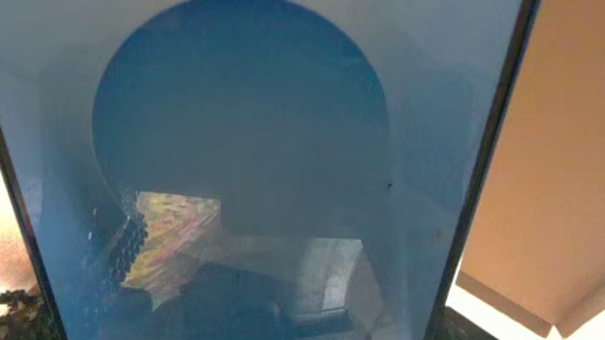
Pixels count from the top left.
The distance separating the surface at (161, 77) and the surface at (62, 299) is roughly 2 inches.
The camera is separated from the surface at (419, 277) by 3 inches.
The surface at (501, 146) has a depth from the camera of 32 inches.
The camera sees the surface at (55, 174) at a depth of 3 inches.
